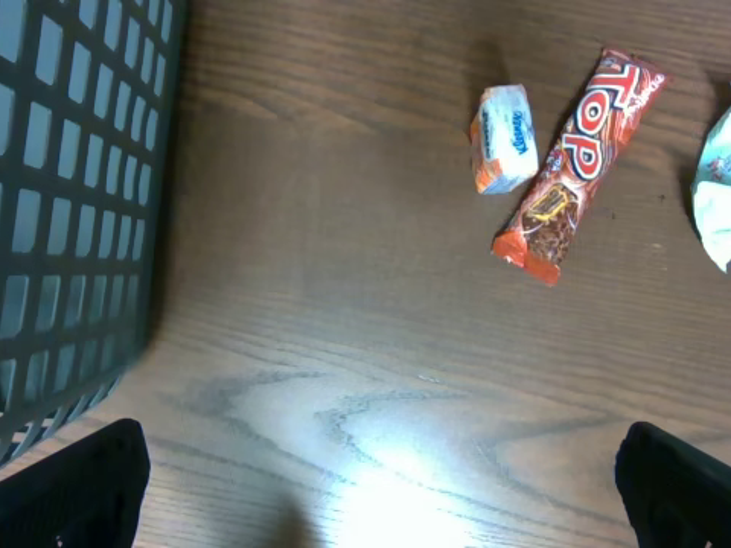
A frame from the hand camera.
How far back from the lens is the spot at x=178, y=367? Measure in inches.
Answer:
Roughly 14.7 in from the viewpoint.
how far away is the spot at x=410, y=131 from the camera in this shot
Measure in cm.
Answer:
Somewhere near 36.4 cm.
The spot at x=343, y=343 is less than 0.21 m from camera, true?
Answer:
No.
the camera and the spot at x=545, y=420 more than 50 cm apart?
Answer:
No.
